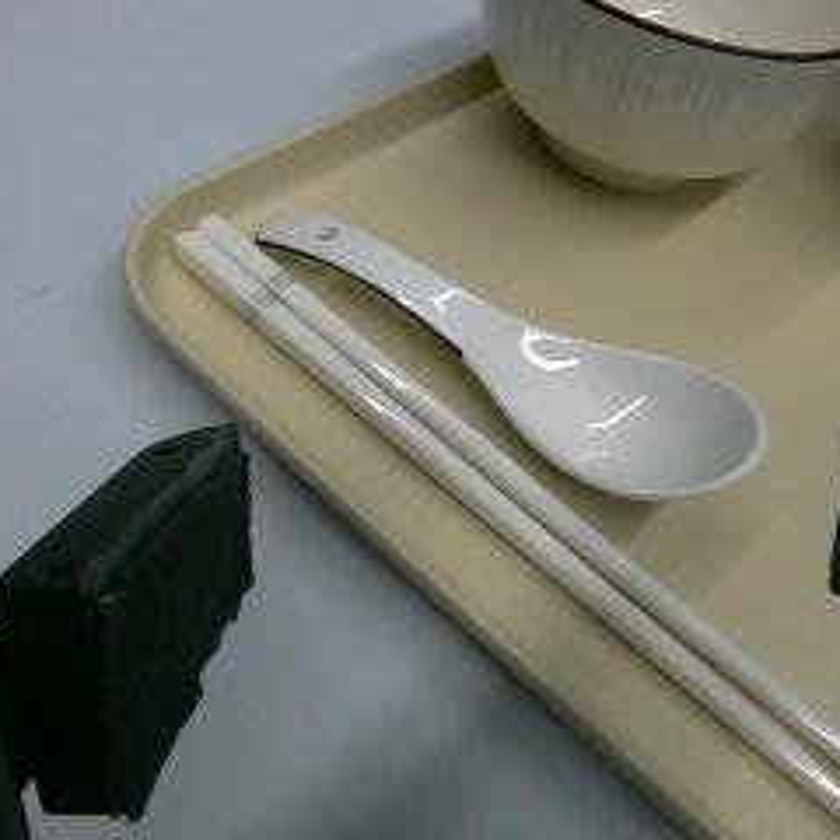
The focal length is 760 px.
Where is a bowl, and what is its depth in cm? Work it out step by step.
Position in the image: (670, 89)
Endpoints: (512, 94), (834, 94)
Size in pixels = 834 - 512 = 322 px
Actual size ≈ 8.8 cm
Depth = focal length * actual size / size in pixels = 760 * 8.8 / 322 = 20.8 cm
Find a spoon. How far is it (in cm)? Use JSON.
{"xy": [638, 421], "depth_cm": 17.7}
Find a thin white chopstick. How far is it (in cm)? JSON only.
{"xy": [215, 271], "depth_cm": 19.0}
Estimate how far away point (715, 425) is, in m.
0.17
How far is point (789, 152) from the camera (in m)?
0.28
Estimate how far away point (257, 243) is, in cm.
20.2
